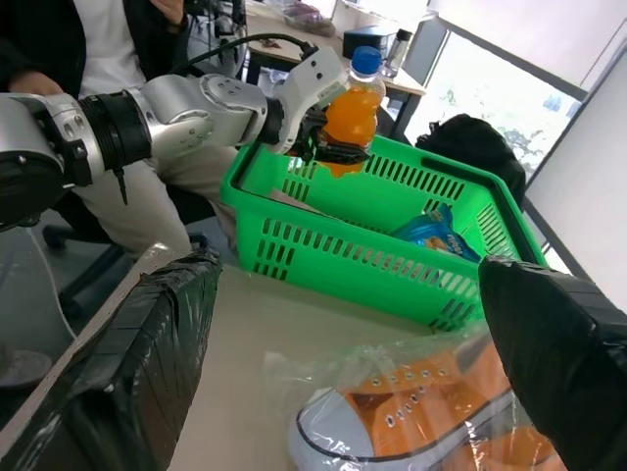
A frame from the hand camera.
- depth from camera for the seated person at (98, 38)
Reply in plain English.
- The estimated depth of the seated person at (98, 38) from the camera is 854 mm.
- distance from camera to pixel (532, 303)? Reply in plain English.
- Looking through the camera, pixel (532, 303) is about 78 mm away.
- Determine the distance from the small orange drink bottle at (351, 112) to the seated person at (98, 38). Reply in plain English.
- The actual distance between the small orange drink bottle at (351, 112) and the seated person at (98, 38) is close to 751 mm.
- I want to know how far the small orange drink bottle at (351, 112) is from the camera. Reply in plain English.
- The scene depth at the small orange drink bottle at (351, 112) is 408 mm.
- Which sits in front relative to the camera, pixel (149, 40) or pixel (455, 285)? Reply in plain English.
- Of pixel (149, 40) and pixel (455, 285), the lower depth value goes to pixel (455, 285).
- If I'm looking through this camera, how far away is pixel (25, 446)? Reply in plain English.
- The scene depth at pixel (25, 446) is 50 mm.
- Along the viewing direction, how far away is pixel (358, 107)? Reply in plain English.
- The z-distance from the camera to pixel (358, 107) is 406 mm.
